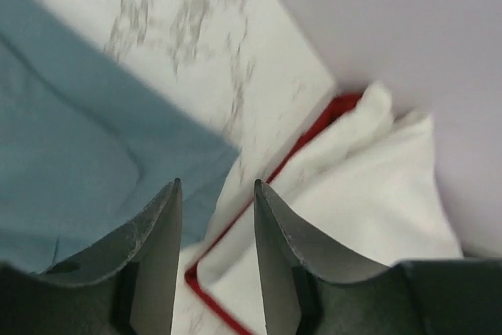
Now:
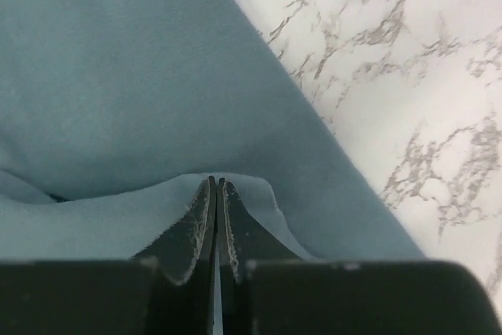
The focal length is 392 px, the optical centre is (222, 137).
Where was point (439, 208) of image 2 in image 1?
[168, 52]
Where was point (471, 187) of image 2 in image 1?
[192, 29]
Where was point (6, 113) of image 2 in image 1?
out of view
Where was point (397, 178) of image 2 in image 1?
[119, 26]
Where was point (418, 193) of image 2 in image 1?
[143, 39]
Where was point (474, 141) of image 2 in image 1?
out of view
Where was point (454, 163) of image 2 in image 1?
[169, 10]
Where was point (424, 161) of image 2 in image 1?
[140, 11]
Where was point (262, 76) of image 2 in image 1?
out of view
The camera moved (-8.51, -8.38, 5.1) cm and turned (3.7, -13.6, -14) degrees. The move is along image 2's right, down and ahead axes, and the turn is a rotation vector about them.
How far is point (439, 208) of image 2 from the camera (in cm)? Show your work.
In image 1: (168, 52)
Lens distortion: small
Without the rotation = (168, 52) rotated by (-3.7, 13.6, 14) degrees = (280, 79)
Disparity in x = 280 - 439 = -159 px
Pixels from centre = 280 - 222 = 58 px
Depth = (focal length * move right - pixels from centre * move ahead) / disparity = (392 * (-8.51) - 58 * 5.1) / (-159) = (-3335.92 - 295.8) / (-159) = -3631.72 / (-159) = 22.8 cm
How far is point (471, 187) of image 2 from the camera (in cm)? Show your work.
In image 1: (192, 29)
Lens distortion: small
Without the rotation = (192, 29) rotated by (-3.7, 13.6, 14) degrees = (309, 61)
Disparity in x = 309 - 471 = -162 px
Pixels from centre = 309 - 222 = 87 px
Depth = (focal length * move right - pixels from centre * move ahead) / disparity = (392 * (-8.51) - 87 * 5.1) / (-162) = (-3335.92 - 443.7) / (-162) = -3779.62 / (-162) = 23.3 cm
